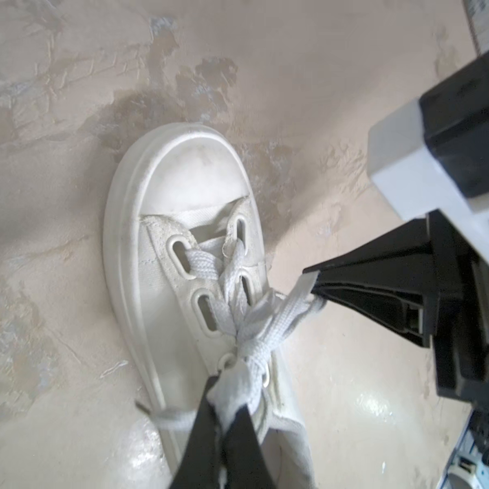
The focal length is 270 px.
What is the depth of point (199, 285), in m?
0.14
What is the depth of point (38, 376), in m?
0.16
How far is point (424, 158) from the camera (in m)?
0.09
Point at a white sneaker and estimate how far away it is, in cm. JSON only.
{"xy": [200, 311], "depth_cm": 14.1}
